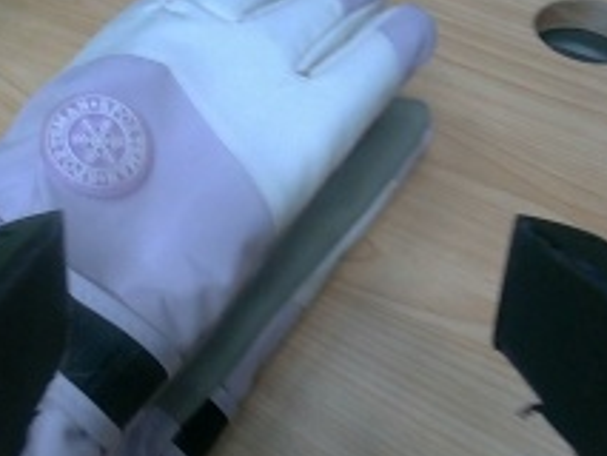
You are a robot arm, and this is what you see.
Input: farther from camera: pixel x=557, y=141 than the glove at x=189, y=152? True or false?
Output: true
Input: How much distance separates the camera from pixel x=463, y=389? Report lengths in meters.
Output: 0.200
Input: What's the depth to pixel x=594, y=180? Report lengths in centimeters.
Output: 25.2
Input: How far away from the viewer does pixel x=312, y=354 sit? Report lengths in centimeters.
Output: 20.5
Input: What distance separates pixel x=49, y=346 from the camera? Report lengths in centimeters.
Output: 8.4
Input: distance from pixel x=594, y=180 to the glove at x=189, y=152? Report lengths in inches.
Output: 6.5
